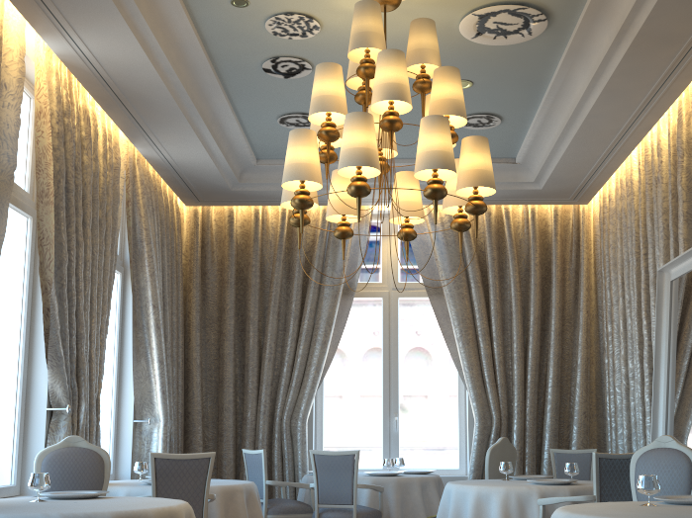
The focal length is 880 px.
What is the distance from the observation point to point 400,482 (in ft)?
28.3

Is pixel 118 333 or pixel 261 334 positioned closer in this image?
pixel 118 333

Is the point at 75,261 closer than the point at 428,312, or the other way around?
the point at 75,261

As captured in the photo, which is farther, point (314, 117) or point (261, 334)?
point (261, 334)

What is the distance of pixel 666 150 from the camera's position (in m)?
8.18

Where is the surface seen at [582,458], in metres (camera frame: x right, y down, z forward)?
(2.43, 2.05, 8.85)

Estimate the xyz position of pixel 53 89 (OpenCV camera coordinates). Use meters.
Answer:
(-2.28, -1.32, 7.03)

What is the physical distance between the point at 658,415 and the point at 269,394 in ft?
15.7

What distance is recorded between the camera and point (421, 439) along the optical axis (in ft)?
55.7

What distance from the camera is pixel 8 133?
242 inches

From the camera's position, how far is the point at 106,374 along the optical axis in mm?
9439

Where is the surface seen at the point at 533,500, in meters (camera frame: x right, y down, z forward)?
(1.46, 1.89, 6.74)

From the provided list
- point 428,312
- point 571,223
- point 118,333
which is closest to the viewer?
point 118,333

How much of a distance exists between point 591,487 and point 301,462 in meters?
4.09

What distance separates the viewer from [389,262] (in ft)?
36.6

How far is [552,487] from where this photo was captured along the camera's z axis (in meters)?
6.78

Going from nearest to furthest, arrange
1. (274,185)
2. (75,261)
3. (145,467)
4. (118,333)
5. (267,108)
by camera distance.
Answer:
(75,261)
(145,467)
(267,108)
(118,333)
(274,185)

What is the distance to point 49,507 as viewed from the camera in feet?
15.4

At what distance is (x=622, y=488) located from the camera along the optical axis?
6314mm

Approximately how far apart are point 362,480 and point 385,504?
324 mm

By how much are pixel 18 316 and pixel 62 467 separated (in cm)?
152

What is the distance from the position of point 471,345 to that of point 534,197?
1917 millimetres

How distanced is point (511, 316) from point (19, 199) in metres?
5.95
